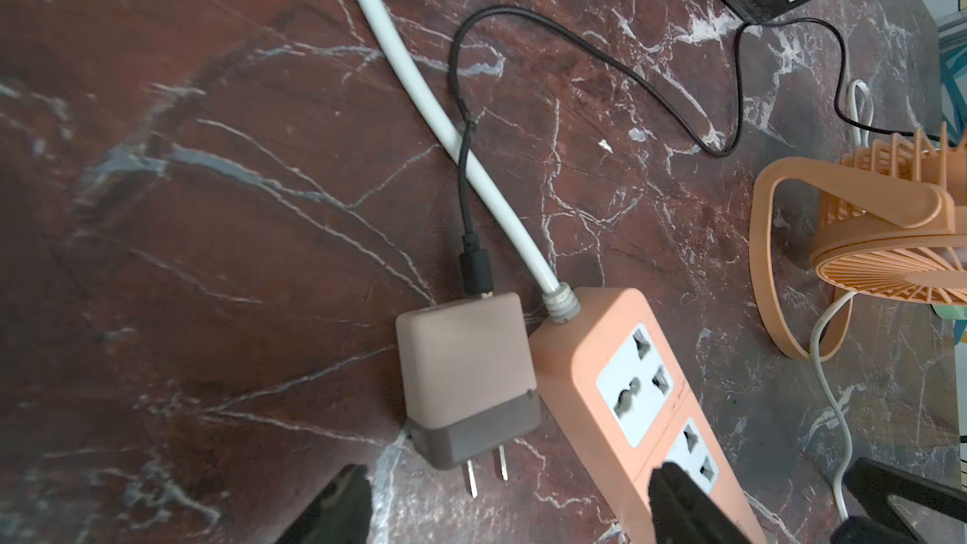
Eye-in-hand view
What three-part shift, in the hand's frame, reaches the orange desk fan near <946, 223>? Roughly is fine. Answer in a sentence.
From the current fingertip position, the orange desk fan is reached by moving 21 cm to the right, 1 cm up and 12 cm forward.
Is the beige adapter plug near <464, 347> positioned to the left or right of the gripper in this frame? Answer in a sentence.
The side of the gripper that the beige adapter plug near <464, 347> is on is the left.
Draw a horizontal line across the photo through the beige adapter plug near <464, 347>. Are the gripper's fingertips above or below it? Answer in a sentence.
The gripper's fingertips appear below the beige adapter plug near <464, 347> in the photo.
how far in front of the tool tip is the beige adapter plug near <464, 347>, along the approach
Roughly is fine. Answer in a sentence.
Along where the gripper points, the separation between its tips and the beige adapter plug near <464, 347> is 4 cm.
